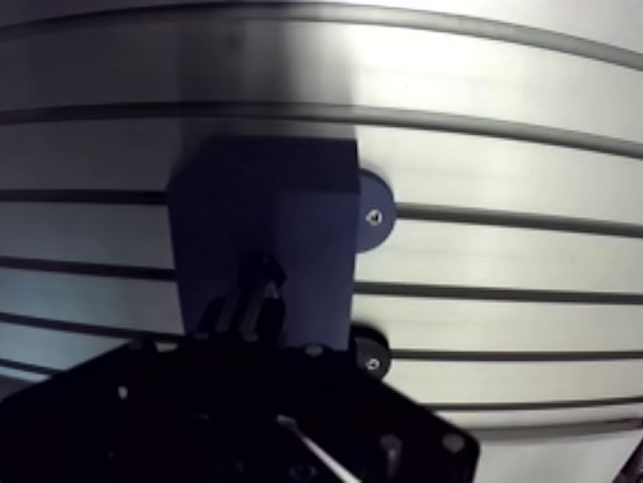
- Kindly provide the distance between pixel x=259, y=193 and pixel x=591, y=316.
A) 39.4 centimetres
B) 14.0 centimetres
C) 23.5 centimetres
D) 66.2 centimetres
- C
- Estimate the distance between the camera and pixel x=615, y=269.
A) 26.7 centimetres
B) 54.3 centimetres
- A
- What is the depth value of pixel x=591, y=316?
A) 17.5 centimetres
B) 6.6 centimetres
C) 28.6 centimetres
D) 10.7 centimetres
- C
- how far is pixel x=612, y=94 from pixel x=615, y=269 in real life
A) 11.2 centimetres
B) 1.5 centimetres
C) 3.0 centimetres
D) 5.8 centimetres
- A
